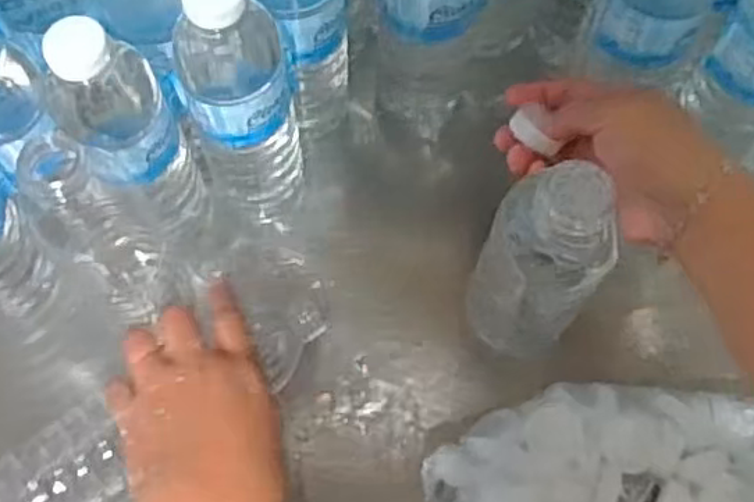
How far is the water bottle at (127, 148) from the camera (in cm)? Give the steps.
Edge pixels: (63, 17), (190, 251)
Physical span ≈ 15.5 cm
Apparent span = √((190 − 63)² + (251 − 17)²) = 266 px
Focal length ≈ 840 px
Depth = focal length × physical span ÷ apparent span = 840 × 15.5 ÷ 266 = 48.9 cm
